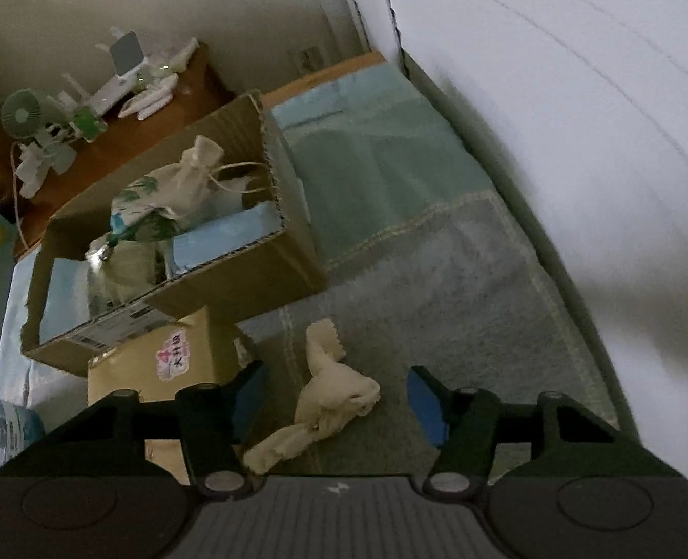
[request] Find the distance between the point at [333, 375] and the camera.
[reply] About 17.8 cm.
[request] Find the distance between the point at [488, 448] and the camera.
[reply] About 6.5 cm.
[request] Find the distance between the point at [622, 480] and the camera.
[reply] About 4.8 cm.
